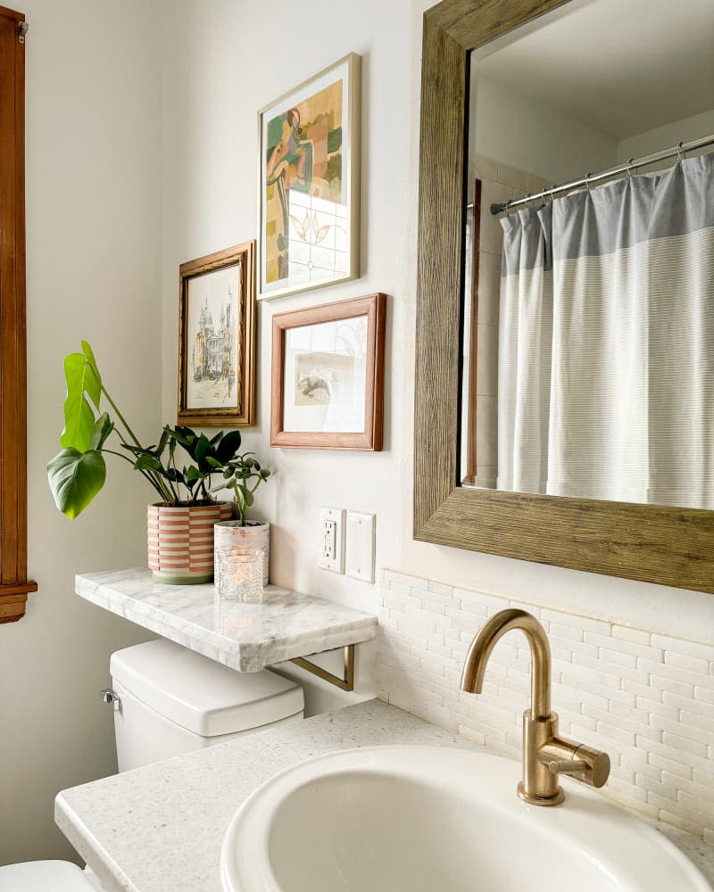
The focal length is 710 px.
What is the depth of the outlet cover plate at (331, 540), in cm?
126.0
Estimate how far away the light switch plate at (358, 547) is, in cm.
120.3
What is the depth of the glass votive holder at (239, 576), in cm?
130.0
